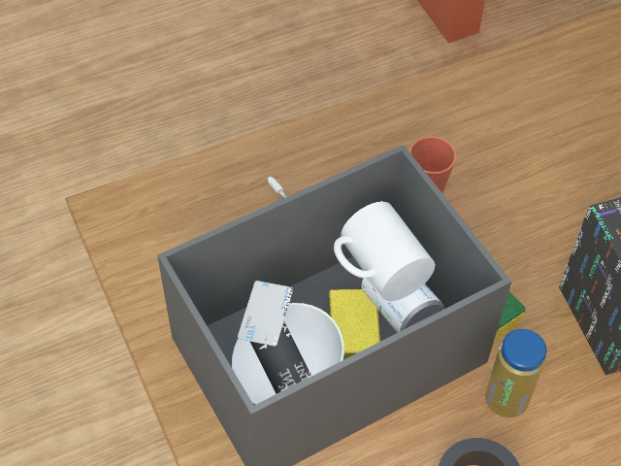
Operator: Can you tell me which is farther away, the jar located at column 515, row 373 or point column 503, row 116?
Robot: Point column 503, row 116
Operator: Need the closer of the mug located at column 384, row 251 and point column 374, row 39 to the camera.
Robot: The mug located at column 384, row 251
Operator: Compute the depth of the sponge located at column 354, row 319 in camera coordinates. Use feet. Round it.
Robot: 5 ft
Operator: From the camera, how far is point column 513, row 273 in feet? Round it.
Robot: 6 ft
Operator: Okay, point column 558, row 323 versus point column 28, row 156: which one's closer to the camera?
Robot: Point column 558, row 323
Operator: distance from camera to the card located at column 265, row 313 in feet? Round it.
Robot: 5 ft
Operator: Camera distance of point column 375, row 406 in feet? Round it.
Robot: 5 ft
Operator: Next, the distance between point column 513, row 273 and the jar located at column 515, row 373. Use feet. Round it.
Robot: 1 ft
